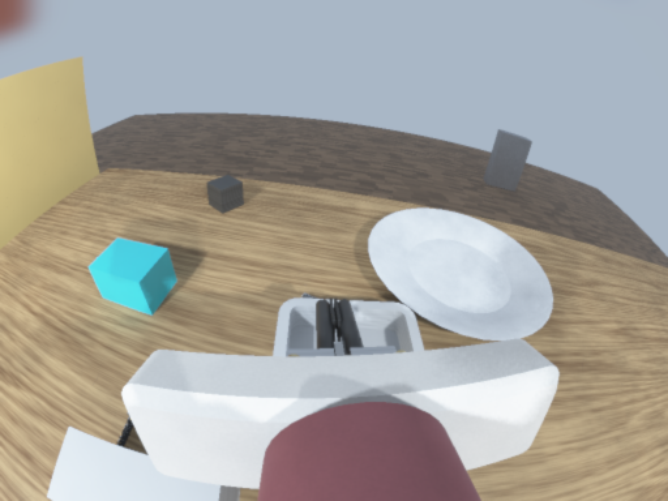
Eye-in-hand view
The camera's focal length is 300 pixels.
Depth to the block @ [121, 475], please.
Roughly 84 mm
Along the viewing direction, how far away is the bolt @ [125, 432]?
Roughly 132 mm
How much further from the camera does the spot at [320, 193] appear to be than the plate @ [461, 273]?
Roughly 119 mm
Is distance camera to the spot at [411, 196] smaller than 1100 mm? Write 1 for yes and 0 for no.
0
